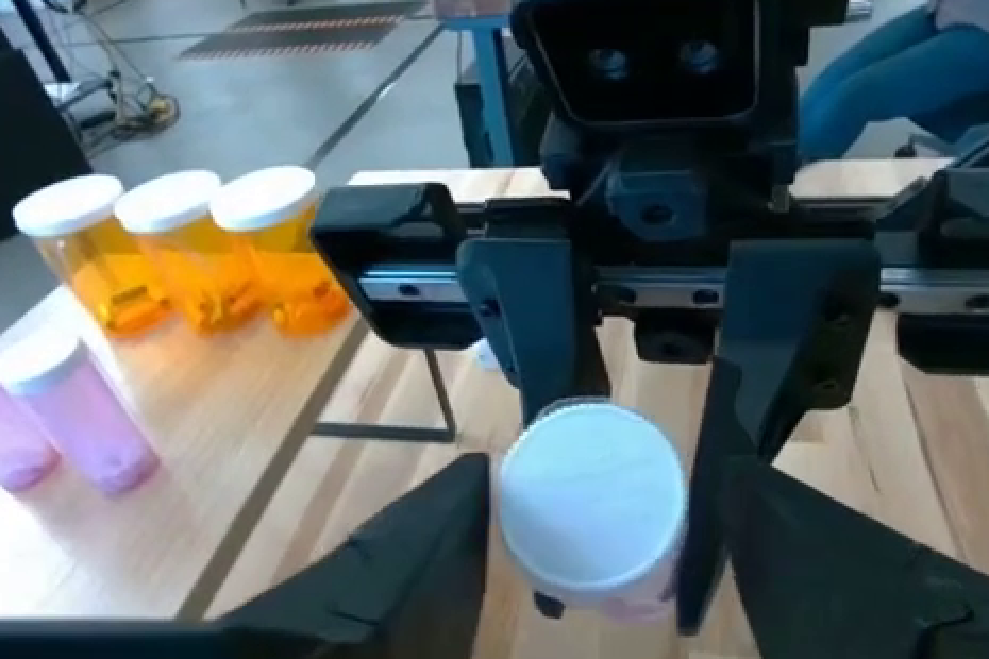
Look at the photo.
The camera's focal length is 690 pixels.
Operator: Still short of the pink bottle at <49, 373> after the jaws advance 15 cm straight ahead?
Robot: no
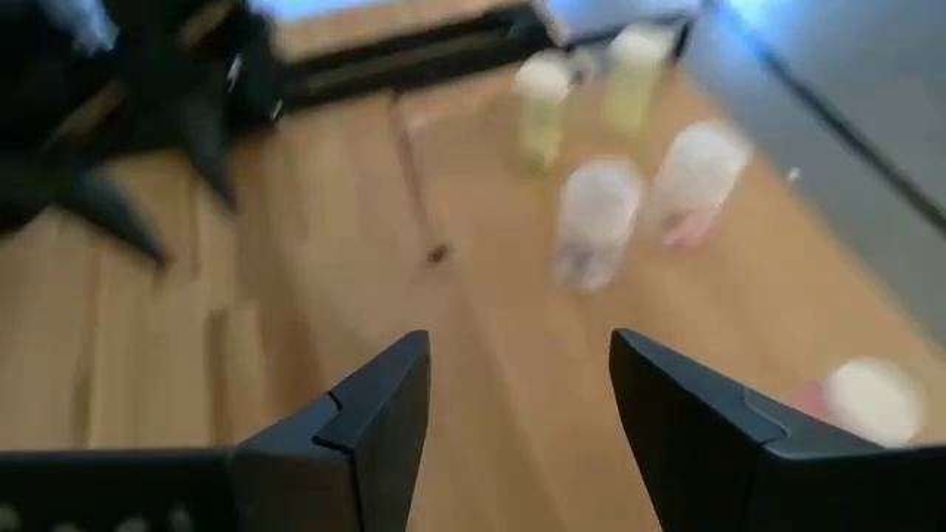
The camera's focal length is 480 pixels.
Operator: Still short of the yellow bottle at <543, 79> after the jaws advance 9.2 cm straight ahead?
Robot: yes
